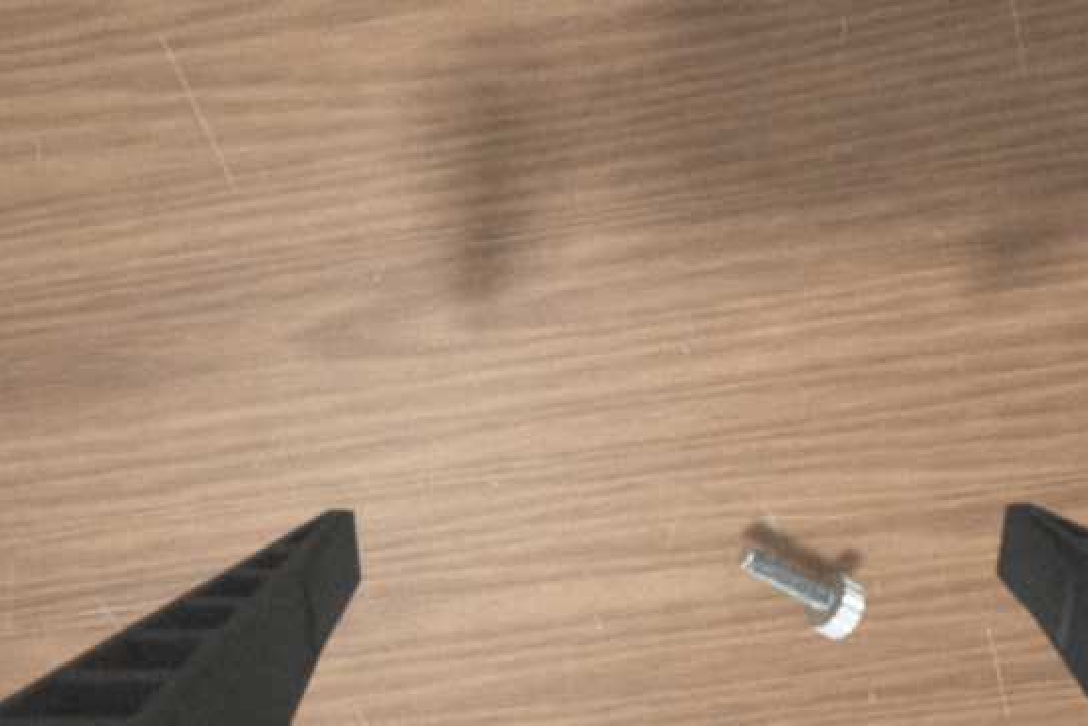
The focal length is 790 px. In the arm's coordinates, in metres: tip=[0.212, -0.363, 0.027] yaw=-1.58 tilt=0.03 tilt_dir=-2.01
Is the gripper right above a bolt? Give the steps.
Bolt: pixel (823, 595)
Going straight down, the gripper lands at: (648, 400)
Offset right in the picture ≈ 0.038 m
Offset up in the picture ≈ -0.045 m
Picture right, in the arm's axes = (cos(yaw), sin(yaw)) = (cos(-1.58), sin(-1.58)) = (-0.009, -1.000)
Picture up, in the arm's axes = (-sin(yaw), cos(yaw)) = (1.000, -0.009)
Move = offset right × picture right + offset up × picture up = 0.038 × (-0.009, -1.000) + (-0.045) × (1.000, -0.009) = (-0.045, -0.038) m
New position = tip + move = (0.212, -0.363) + (-0.045, -0.038) = (0.167, -0.401) m
Length of the move = √((-0.045)² + (-0.038)²) = 0.059 m
Lined up (within 0.02 m)? 0.059 ≥ 0.02, so no
